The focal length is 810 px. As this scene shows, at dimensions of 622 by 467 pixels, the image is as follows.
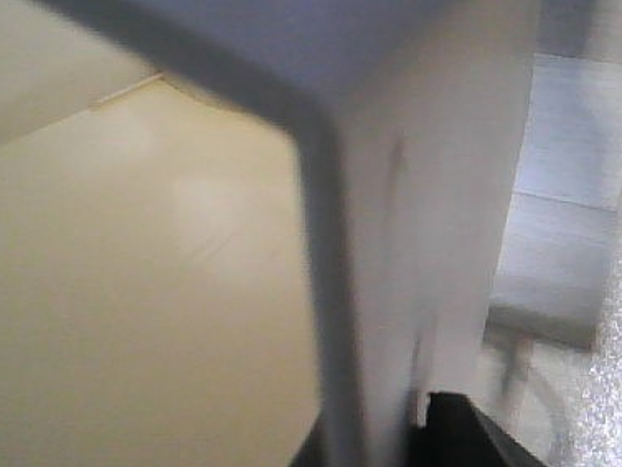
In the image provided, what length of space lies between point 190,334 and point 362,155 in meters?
0.288

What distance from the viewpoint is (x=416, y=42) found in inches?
2.78

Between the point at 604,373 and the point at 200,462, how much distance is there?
0.443 metres

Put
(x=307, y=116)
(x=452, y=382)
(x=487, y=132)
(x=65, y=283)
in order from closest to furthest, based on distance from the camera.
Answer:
(x=307, y=116), (x=487, y=132), (x=452, y=382), (x=65, y=283)

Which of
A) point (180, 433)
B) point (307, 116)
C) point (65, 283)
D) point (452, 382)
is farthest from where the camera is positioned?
point (65, 283)

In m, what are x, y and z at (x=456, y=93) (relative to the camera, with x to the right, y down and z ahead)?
(0.017, -0.016, 0.094)

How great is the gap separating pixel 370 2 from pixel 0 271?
0.313 metres

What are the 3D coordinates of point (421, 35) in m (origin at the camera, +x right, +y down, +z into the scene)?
(0.010, -0.018, 0.072)

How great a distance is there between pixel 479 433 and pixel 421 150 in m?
0.037

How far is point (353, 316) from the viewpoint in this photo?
2.65 inches

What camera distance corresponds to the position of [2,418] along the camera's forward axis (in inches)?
10.81

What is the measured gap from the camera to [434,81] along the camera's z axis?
80 mm

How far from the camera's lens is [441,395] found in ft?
0.359

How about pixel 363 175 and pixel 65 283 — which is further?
pixel 65 283

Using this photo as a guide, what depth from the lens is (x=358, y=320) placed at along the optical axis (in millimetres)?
69

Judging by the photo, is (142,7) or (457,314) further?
(457,314)

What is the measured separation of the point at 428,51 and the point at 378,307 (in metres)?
0.024

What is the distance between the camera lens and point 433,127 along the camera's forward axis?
85 millimetres

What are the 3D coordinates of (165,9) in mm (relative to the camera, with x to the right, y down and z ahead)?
(-10, -16, 60)

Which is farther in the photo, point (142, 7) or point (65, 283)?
point (65, 283)

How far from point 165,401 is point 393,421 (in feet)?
0.676

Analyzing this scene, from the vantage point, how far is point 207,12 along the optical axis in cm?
6.2

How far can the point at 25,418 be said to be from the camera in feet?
0.913
